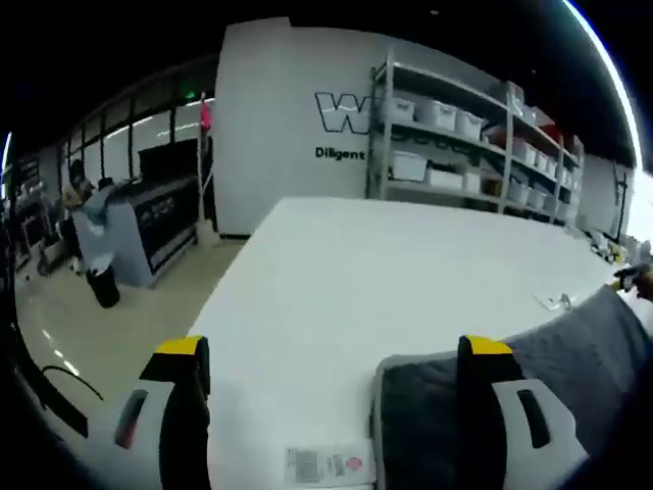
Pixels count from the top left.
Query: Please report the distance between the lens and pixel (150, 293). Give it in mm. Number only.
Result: 1196
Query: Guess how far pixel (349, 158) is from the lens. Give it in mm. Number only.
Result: 2245
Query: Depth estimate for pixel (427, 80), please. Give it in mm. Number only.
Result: 1481
